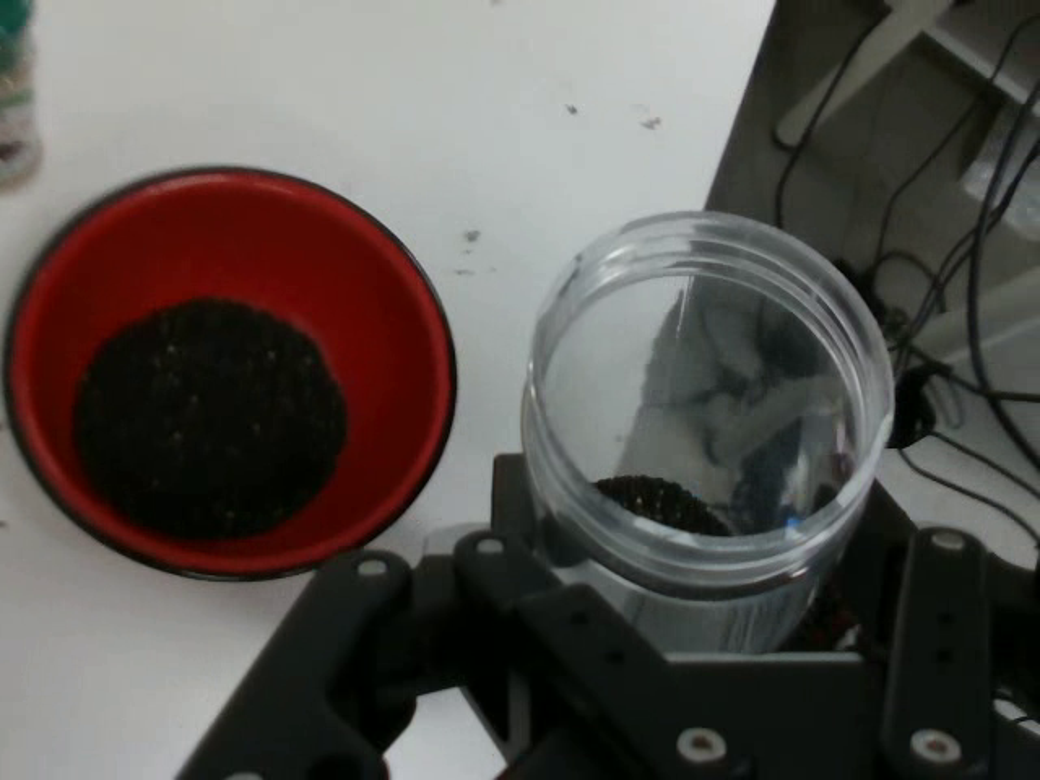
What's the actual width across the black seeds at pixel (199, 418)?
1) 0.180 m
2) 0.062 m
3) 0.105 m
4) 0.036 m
3)
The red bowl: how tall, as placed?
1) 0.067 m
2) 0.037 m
1)
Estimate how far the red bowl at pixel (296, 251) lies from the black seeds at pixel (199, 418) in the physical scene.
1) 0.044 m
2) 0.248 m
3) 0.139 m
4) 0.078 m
4)
